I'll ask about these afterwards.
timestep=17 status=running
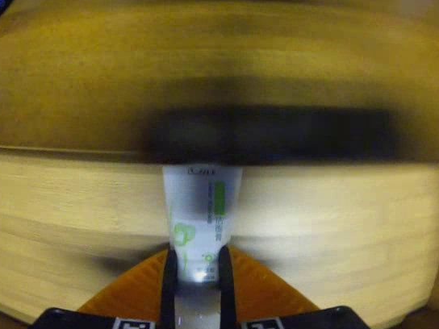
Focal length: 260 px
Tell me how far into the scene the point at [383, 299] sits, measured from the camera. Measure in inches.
6.2 inches
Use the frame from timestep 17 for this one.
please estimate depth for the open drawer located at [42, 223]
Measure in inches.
6.0 inches
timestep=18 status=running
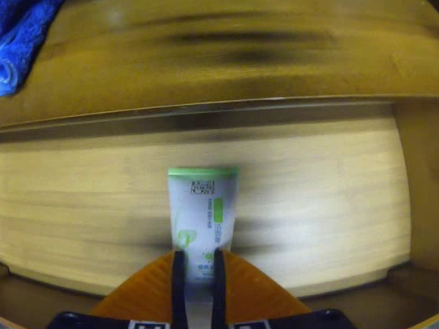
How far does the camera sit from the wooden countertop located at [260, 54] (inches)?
5.2 inches
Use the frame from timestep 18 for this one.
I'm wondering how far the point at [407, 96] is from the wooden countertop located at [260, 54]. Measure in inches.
3.6 inches
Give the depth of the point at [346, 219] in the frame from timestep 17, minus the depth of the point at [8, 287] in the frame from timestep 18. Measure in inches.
-1.1 inches
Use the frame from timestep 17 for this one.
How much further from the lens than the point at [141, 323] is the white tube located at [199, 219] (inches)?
2.3 inches
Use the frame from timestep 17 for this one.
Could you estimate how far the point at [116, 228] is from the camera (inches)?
6.1 inches
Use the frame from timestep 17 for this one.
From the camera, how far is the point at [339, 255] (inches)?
6.2 inches
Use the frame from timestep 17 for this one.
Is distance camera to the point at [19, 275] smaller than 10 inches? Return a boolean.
true
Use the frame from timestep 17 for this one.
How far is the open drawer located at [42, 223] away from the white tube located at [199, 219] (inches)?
4.7 inches
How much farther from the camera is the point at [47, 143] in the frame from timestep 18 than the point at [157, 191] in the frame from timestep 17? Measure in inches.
3.3 inches
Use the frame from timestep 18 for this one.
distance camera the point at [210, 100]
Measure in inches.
5.0 inches
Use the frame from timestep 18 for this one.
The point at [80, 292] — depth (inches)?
8.6 inches
